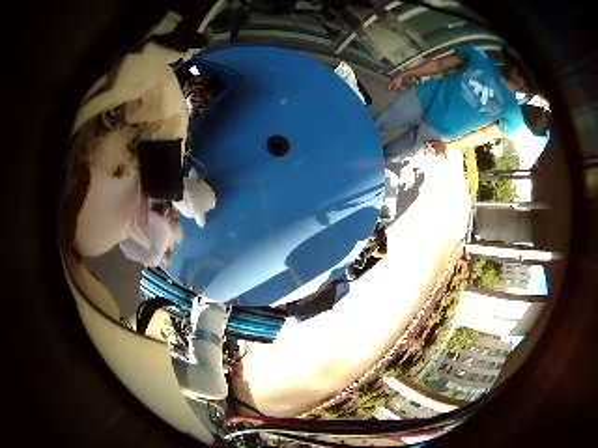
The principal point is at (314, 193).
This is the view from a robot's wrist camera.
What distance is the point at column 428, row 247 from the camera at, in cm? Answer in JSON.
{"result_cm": 288.5}

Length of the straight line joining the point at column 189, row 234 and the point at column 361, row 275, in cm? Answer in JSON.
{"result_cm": 127.2}

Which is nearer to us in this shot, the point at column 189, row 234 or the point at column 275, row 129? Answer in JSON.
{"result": "point at column 189, row 234"}

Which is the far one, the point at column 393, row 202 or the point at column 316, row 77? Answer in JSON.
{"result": "point at column 393, row 202"}

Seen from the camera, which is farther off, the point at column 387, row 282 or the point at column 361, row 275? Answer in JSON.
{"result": "point at column 387, row 282"}

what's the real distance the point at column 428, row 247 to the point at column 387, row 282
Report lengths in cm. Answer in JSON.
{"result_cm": 191.2}

